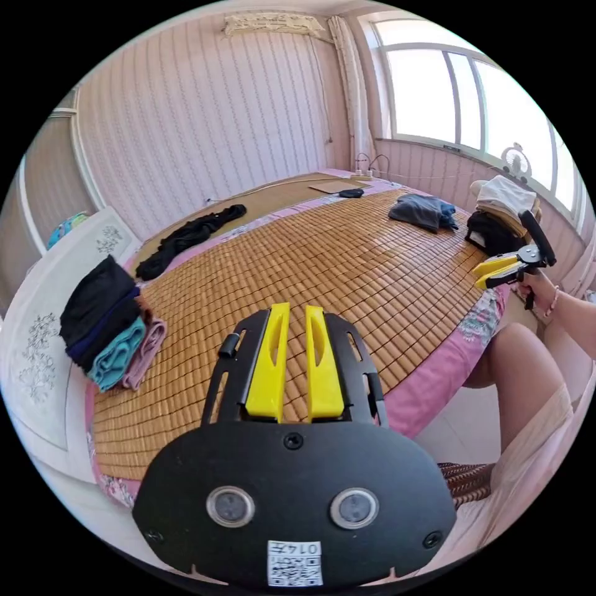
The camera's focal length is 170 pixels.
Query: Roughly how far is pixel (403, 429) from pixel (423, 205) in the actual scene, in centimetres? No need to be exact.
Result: 89 cm
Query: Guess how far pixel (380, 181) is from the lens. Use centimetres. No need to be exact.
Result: 114 cm
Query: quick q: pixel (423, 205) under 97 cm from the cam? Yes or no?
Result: yes
